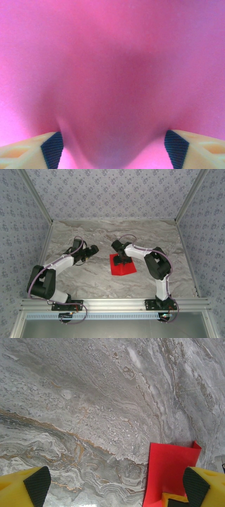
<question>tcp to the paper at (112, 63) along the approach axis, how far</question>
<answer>Along the tool axis, the paper at (112, 63) sits beyond the tool tip by 5 mm.</answer>
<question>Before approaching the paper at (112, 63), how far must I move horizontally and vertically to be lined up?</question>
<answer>In the wrist camera view, aligning the jaws with the paper at (112, 63) takes a move of 1 mm to the left and 50 mm up.</answer>
